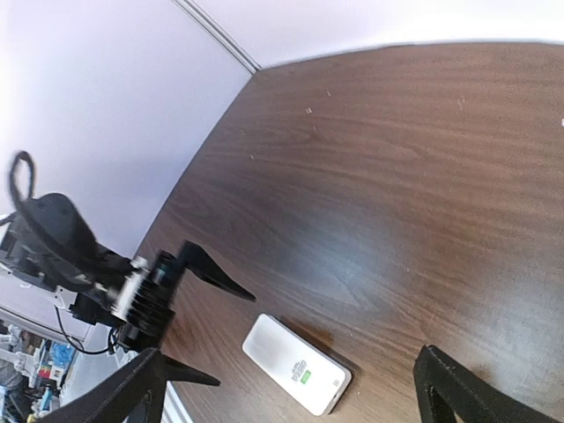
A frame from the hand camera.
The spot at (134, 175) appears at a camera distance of 73 cm.
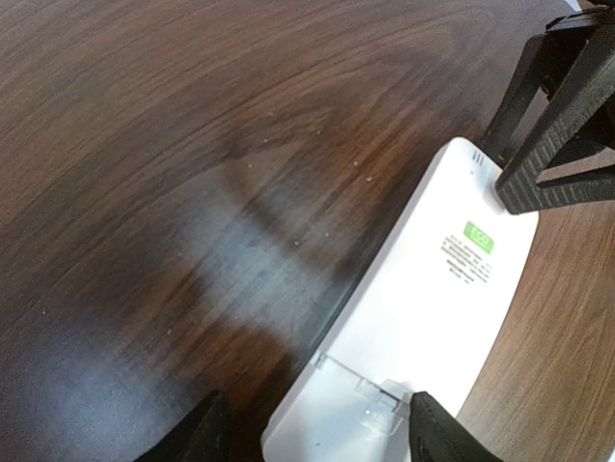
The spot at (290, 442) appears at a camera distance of 8 cm.
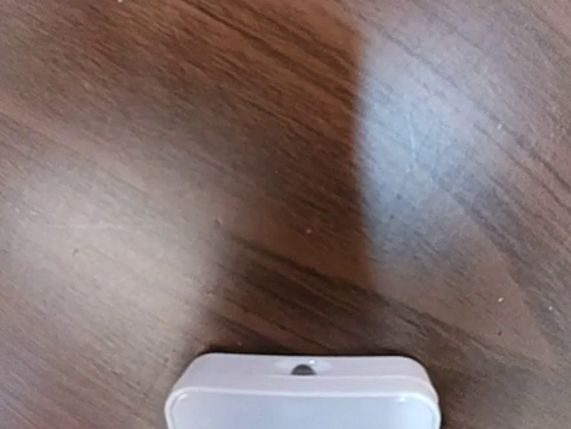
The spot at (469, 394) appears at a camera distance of 9 cm.
